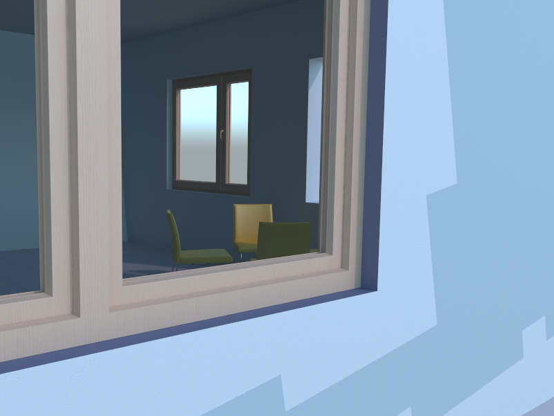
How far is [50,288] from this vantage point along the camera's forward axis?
1.30 m

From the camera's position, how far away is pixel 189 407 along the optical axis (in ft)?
4.79

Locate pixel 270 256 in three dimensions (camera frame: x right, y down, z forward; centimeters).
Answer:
(-4, 32, 408)

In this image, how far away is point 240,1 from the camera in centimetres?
556

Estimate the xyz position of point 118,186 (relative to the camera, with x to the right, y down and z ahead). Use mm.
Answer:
(-361, -50, 1386)

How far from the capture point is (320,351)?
5.83 ft

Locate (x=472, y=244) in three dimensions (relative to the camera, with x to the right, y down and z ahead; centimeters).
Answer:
(73, 14, 234)

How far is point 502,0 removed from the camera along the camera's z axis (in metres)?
2.34

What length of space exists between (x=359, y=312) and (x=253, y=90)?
4.38 meters

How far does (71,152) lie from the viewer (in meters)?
1.30

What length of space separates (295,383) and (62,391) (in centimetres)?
70

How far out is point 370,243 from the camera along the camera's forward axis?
1.96m

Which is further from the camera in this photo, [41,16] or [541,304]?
[541,304]

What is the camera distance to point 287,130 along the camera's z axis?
5.69 meters

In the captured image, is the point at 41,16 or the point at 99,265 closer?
the point at 41,16

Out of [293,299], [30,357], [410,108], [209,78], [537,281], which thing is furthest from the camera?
[209,78]

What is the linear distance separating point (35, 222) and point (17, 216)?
8.8 inches

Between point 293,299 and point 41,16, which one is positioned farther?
point 293,299

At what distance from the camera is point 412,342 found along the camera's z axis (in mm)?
2109

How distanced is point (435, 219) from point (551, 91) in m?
0.99

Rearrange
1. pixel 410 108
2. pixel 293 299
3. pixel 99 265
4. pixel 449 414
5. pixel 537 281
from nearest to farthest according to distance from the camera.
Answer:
1. pixel 99 265
2. pixel 293 299
3. pixel 410 108
4. pixel 449 414
5. pixel 537 281

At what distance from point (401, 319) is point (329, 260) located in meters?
0.35

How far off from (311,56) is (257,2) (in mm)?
729
